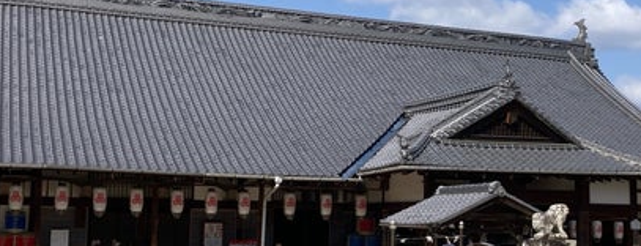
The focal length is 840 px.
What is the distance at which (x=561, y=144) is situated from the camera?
2489 cm

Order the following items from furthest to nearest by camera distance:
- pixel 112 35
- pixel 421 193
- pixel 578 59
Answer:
pixel 578 59, pixel 112 35, pixel 421 193

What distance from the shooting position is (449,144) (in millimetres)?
23427

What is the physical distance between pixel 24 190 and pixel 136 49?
25.9ft

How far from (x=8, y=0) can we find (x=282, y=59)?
9317mm

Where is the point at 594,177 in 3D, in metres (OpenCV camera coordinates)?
(8.25, 1.63, 24.60)

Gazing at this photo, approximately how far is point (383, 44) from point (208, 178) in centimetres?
1256

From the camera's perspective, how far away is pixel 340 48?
32.6 metres

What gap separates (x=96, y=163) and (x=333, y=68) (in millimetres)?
11381

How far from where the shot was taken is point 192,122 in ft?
83.2

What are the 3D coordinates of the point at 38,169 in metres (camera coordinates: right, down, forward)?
(-7.08, 1.18, 21.64)

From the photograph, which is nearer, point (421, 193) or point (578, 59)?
point (421, 193)

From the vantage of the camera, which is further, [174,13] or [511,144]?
[174,13]

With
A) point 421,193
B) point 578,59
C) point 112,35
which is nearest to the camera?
point 421,193

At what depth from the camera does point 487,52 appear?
35.1 metres

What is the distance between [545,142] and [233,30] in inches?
505

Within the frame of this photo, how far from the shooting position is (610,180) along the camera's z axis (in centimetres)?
2572

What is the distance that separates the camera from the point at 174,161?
2281 cm

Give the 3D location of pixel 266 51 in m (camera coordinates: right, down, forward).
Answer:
(-1.94, -2.61, 30.96)

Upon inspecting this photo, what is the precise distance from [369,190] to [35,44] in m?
11.5

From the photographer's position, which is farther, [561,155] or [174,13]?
[174,13]

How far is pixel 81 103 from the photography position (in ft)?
81.9

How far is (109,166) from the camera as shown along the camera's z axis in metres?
21.8
